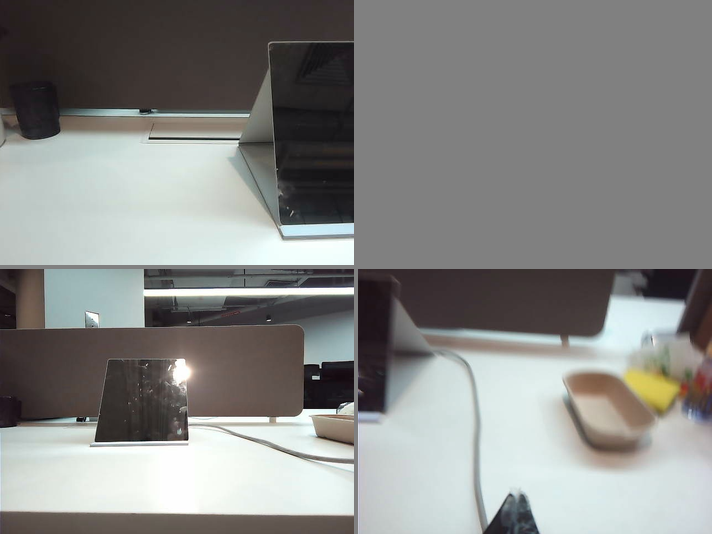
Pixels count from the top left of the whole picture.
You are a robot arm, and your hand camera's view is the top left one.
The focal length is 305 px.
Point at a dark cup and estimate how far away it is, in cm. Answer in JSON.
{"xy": [36, 108], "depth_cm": 57.4}
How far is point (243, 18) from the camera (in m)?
0.601
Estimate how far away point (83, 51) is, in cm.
64.1
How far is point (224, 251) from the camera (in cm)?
33.0
